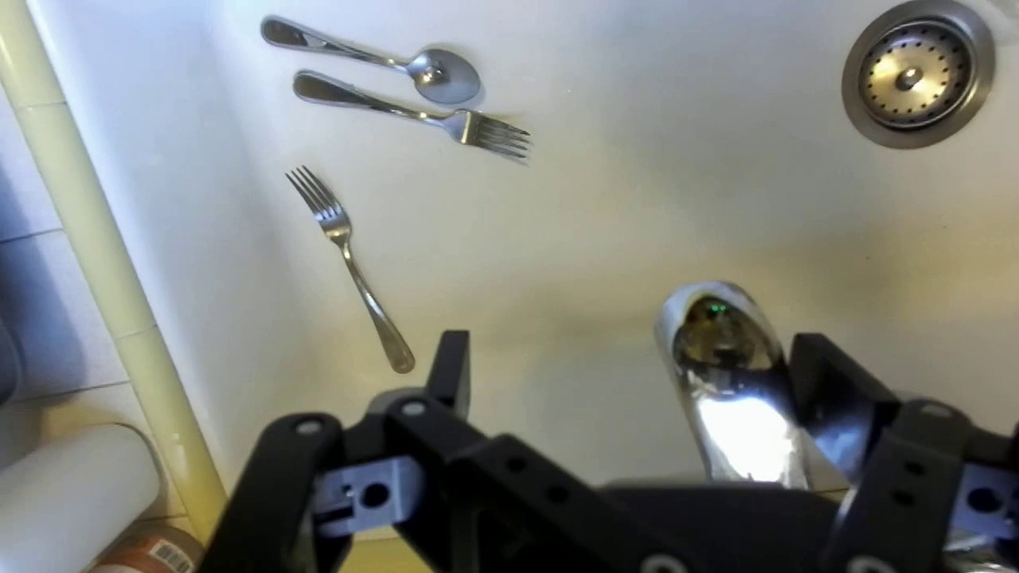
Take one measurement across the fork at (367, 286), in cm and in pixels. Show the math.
Physical span ≈ 21.3 cm
Endpoints: (300, 166), (412, 367)
Apparent span = √((412 - 300)² + (367 - 166)²) = 230 px
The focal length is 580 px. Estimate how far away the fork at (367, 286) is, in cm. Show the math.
Distance from the camera = focal length · physical span / apparent span = 580 · 21.3 / 230 = 53.7 cm
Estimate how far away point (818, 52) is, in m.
0.46
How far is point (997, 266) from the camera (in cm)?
49.2
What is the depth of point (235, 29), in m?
0.49
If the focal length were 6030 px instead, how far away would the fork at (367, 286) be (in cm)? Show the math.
Distance from the camera = focal length · physical span / apparent span = 6030 · 21.3 / 230 = 558.4 cm
